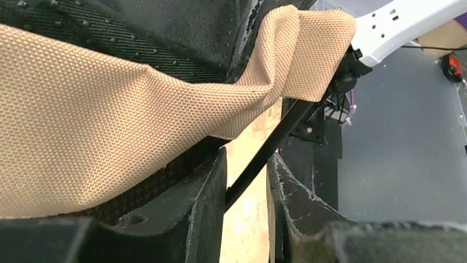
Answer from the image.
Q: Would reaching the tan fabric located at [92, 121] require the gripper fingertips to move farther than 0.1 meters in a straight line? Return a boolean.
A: False
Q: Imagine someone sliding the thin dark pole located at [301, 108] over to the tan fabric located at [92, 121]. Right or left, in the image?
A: left
